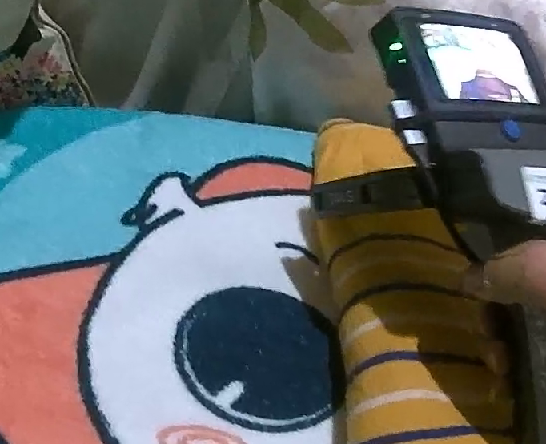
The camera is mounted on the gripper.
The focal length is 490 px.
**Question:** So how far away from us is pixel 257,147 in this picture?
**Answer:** The z-distance from the camera to pixel 257,147 is 402 mm.

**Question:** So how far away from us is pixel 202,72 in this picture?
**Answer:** The z-distance from the camera to pixel 202,72 is 444 mm.

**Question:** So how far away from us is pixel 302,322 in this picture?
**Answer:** The z-distance from the camera to pixel 302,322 is 299 mm.

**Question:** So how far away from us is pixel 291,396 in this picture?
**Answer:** The z-distance from the camera to pixel 291,396 is 267 mm.

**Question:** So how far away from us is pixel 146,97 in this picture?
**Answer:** The z-distance from the camera to pixel 146,97 is 456 mm.

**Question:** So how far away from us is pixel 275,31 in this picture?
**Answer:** The z-distance from the camera to pixel 275,31 is 359 mm.

